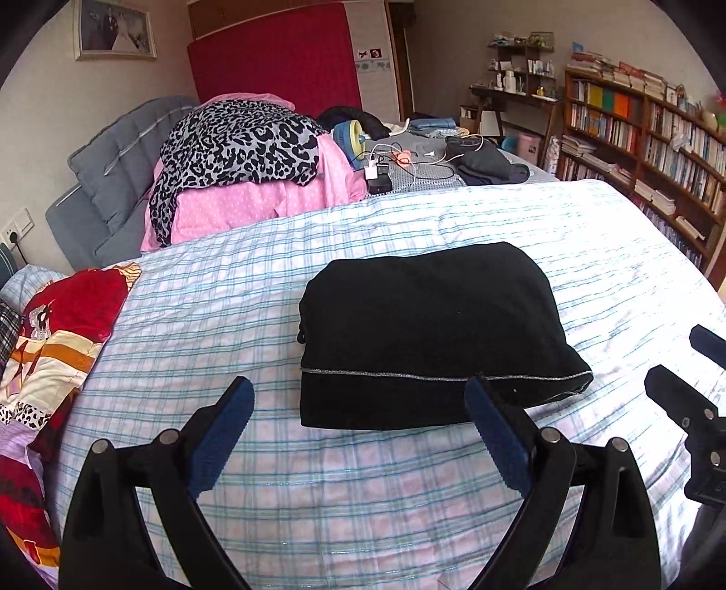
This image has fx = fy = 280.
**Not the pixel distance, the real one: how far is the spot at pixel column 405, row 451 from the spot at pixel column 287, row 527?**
12.7 centimetres

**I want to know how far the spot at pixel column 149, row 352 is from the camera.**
32.9 centimetres

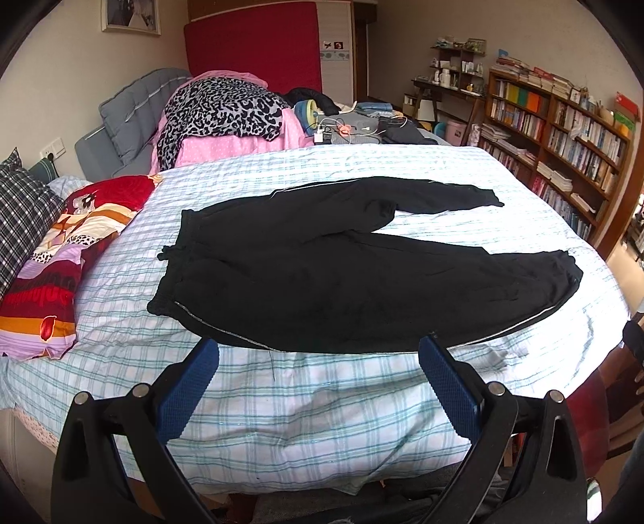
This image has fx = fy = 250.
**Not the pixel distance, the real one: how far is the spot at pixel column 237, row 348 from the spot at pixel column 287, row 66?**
357.5 centimetres

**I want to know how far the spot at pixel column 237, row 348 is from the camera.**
29.2 centimetres

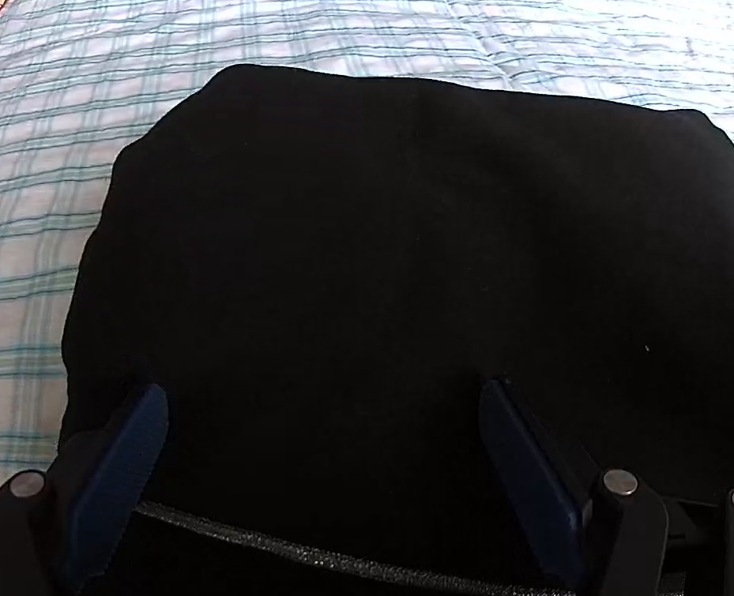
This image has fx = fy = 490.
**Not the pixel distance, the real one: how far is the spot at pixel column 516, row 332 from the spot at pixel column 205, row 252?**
8.6 centimetres

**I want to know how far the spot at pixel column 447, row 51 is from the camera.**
32.3 centimetres

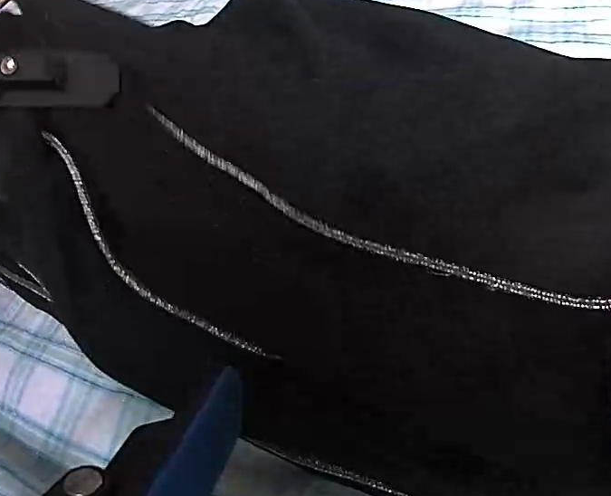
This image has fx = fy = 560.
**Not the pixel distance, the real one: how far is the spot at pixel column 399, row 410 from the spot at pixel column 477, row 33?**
19.8 centimetres

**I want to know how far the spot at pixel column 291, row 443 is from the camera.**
14.0 centimetres

